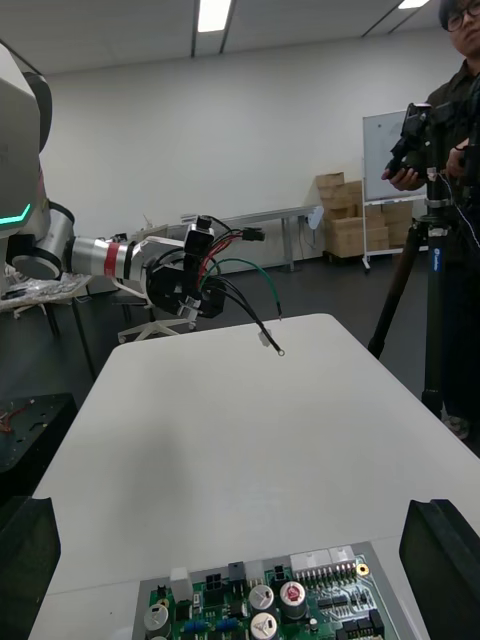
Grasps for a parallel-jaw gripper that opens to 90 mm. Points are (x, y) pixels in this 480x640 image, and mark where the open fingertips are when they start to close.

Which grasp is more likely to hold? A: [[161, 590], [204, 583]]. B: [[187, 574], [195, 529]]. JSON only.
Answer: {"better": "A", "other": "misses"}

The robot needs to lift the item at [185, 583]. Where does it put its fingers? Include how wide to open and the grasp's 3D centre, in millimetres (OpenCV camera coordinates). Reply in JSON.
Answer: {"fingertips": [[175, 615], [190, 565]], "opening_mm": 39, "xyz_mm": [-39, 205, 297]}

